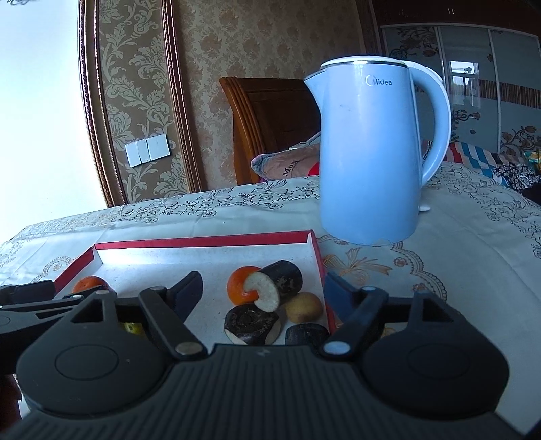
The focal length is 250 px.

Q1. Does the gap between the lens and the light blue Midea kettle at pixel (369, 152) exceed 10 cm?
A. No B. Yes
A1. B. Yes

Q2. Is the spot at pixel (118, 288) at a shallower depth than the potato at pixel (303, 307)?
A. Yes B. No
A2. B. No

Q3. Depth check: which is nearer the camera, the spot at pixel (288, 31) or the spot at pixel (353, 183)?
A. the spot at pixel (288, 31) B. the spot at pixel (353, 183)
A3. B. the spot at pixel (353, 183)

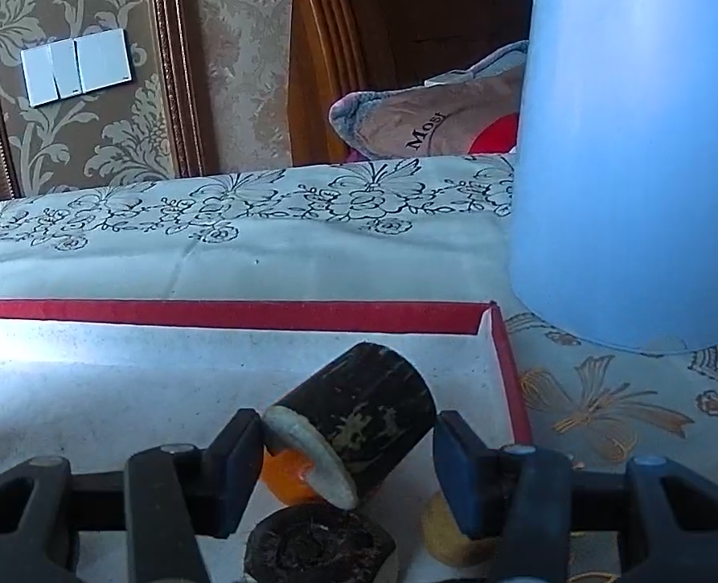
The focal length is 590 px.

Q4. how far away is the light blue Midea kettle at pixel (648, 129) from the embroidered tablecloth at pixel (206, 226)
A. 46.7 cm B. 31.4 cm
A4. B. 31.4 cm

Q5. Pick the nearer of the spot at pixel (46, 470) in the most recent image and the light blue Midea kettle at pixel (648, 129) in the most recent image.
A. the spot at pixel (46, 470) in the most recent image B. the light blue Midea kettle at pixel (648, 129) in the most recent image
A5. A. the spot at pixel (46, 470) in the most recent image

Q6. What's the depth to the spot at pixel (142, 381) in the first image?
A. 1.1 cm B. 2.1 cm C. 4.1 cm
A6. C. 4.1 cm

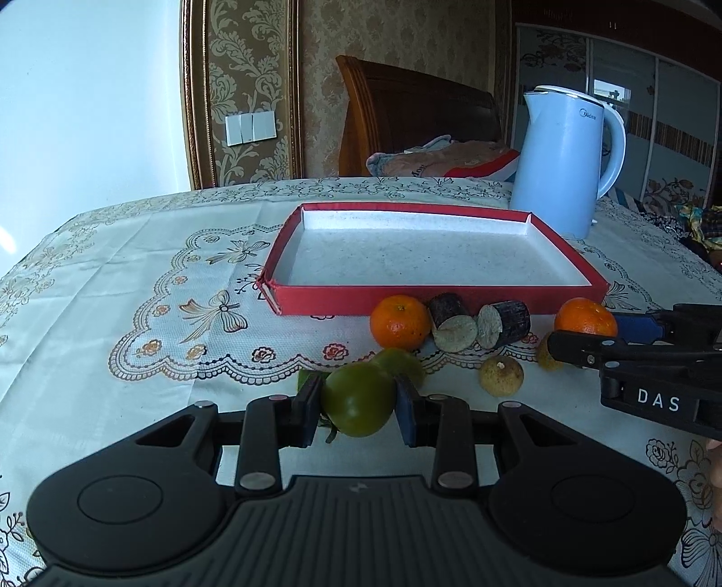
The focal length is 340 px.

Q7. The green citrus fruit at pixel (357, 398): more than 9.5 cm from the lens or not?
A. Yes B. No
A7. A. Yes

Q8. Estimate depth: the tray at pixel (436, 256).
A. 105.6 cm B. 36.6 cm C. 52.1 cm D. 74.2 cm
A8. B. 36.6 cm

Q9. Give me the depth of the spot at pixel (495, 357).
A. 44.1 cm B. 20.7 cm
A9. B. 20.7 cm

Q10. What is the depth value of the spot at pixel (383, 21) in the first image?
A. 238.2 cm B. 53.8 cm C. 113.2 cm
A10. A. 238.2 cm

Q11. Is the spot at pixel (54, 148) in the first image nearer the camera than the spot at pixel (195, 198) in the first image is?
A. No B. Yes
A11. A. No

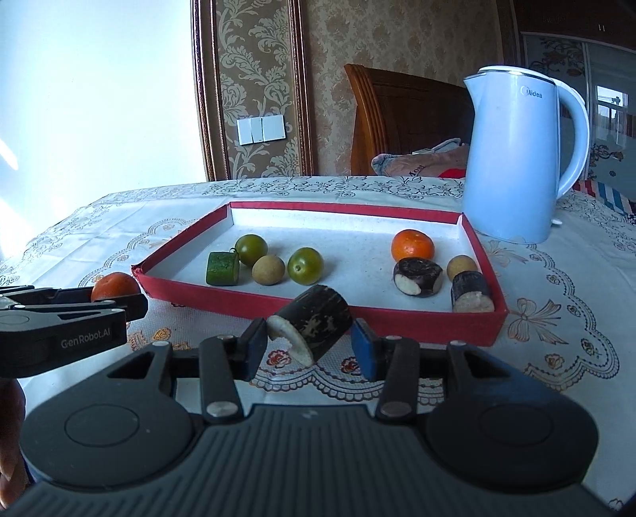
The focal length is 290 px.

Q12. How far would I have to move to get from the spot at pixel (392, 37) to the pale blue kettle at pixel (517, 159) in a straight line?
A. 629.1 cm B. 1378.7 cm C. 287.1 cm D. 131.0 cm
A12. D. 131.0 cm

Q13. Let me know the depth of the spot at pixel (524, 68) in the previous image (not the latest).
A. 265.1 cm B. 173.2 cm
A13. A. 265.1 cm

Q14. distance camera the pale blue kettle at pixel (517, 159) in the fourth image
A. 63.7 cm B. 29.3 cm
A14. B. 29.3 cm

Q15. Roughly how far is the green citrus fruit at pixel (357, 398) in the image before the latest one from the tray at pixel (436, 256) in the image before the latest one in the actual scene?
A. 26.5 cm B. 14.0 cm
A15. A. 26.5 cm

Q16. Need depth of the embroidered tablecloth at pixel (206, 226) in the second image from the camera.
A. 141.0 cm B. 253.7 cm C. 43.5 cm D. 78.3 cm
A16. C. 43.5 cm

